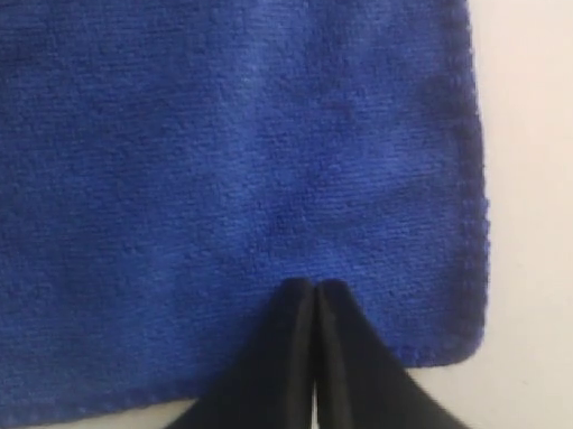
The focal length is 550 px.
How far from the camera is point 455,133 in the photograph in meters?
0.128

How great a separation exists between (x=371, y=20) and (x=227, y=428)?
91 millimetres

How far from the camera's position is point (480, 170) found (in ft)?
0.426

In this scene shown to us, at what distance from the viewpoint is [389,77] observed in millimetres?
124

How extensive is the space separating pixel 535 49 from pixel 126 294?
0.110m

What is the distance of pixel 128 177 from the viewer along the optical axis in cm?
12.0

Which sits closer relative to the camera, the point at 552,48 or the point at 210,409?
the point at 210,409

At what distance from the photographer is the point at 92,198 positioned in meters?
0.120

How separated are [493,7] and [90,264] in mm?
108

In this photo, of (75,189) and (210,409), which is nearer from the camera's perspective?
(210,409)

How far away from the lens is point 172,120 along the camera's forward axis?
11.9 centimetres

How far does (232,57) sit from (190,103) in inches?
0.53

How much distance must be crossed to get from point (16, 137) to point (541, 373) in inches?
5.30

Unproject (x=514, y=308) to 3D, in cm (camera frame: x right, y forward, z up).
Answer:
(5.6, 13.7, -2.3)

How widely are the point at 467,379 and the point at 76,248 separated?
3.81 inches

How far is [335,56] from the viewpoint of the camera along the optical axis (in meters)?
0.122

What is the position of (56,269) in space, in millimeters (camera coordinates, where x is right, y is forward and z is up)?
(-48, 121, -11)

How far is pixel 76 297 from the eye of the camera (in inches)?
4.80

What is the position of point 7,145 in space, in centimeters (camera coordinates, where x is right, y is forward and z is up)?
(-5.8, 11.7, 1.5)

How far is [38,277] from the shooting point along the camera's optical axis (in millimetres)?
121
